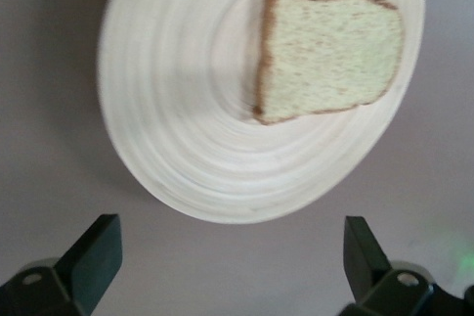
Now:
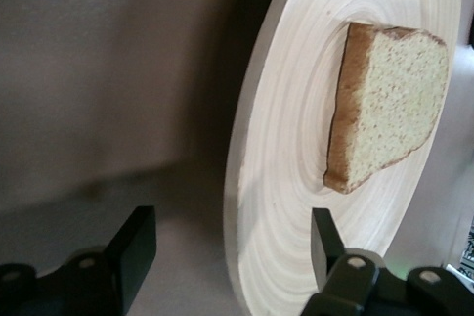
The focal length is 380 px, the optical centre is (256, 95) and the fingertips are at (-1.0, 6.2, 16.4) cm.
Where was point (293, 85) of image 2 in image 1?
[190, 30]
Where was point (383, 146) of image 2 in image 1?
[313, 93]
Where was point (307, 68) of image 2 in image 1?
[209, 18]
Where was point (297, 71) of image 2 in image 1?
[194, 20]
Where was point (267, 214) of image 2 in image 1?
[169, 120]
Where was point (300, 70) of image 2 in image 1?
[198, 20]
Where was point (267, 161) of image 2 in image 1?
[161, 80]
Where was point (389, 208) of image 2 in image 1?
[342, 153]
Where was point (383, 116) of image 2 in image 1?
[309, 67]
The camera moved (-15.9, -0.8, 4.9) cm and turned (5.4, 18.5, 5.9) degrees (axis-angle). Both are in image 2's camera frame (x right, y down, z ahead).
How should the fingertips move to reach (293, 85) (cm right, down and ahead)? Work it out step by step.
Same point in image 1: (190, 30)
Lens distortion: small
Corrected for the turn = (190, 30) rotated by (-5.4, -18.5, -5.9) degrees = (47, 76)
Disparity in x = 47 − 293 = -246 px
Pixels from centre = 47 − 256 = -209 px
Depth = (focal length × move right − pixels from centre × move ahead) / disparity = (380 × (-15.9) − (-209) × 4.9) / (-246) = (-6042 − (-1024.1)) / (-246) = -5017.9 / (-246) = 20.4 cm
Right of the camera = (x − centre x) × depth / focal length = (293 − 256) × 20.4 / 380 = 2.0 cm
Down from the camera = (y − centre y) × depth / focal length = (85 − 95) × 20.4 / 380 = -0.5 cm
From the fingertips = (right, down, depth) − fingertips = (2.0, -0.5, 20.4) − (-1.0, 6.2, 16.4) = (3.0, -6.7, 4.0) cm
Between the fingers? no
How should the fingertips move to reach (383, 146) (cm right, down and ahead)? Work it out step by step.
Same point in image 1: (313, 93)
Lens distortion: small
Corrected for the turn = (313, 93) rotated by (-5.4, -18.5, -5.9) degrees = (191, 130)
Disparity in x = 191 − 383 = -192 px
Pixels from centre = 191 − 256 = -65 px
Depth = (focal length × move right − pixels from centre × move ahead) / disparity = (380 × (-15.9) − (-65) × 4.9) / (-192) = (-6042 − (-318.5)) / (-192) = -5723.5 / (-192) = 29.8 cm
Right of the camera = (x − centre x) × depth / focal length = (383 − 256) × 29.8 / 380 = 10.0 cm
Down from the camera = (y − centre y) × depth / focal length = (146 − 95) × 29.8 / 380 = 4.0 cm
From the fingertips = (right, down, depth) − fingertips = (10.0, 4.0, 29.8) − (-1.0, 6.2, 16.4) = (11.0, -2.2, 13.4) cm
Between the fingers? no
